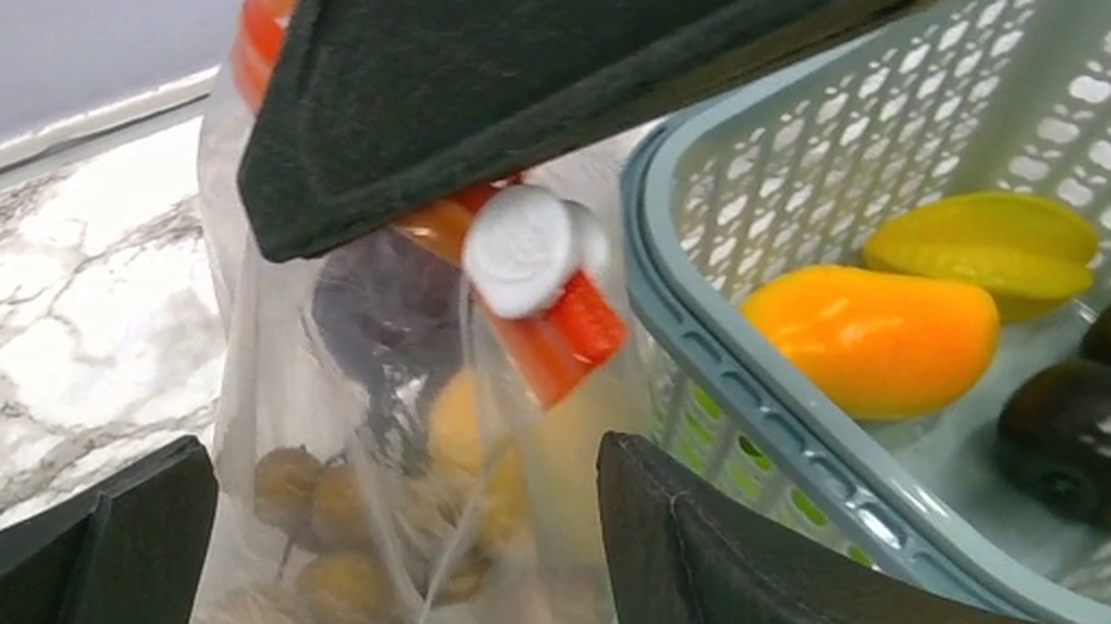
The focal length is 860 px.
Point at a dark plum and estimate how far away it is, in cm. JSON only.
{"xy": [1068, 422], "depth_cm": 33.0}
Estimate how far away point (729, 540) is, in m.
0.095
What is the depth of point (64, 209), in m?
0.494
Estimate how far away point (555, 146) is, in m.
0.090
